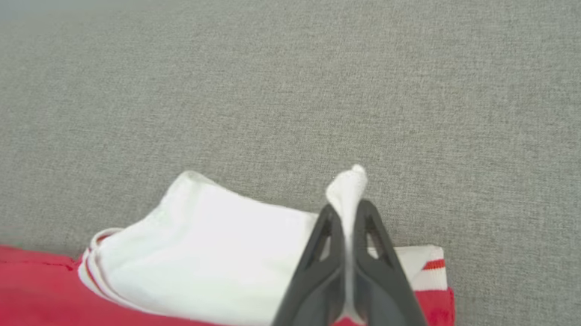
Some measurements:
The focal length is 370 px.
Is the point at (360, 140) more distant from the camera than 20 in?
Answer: no
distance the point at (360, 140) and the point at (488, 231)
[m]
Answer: 0.089
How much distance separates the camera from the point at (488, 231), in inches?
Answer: 6.9
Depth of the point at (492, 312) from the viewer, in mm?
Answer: 161
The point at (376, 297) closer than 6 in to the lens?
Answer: yes
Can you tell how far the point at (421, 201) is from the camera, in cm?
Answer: 19.5
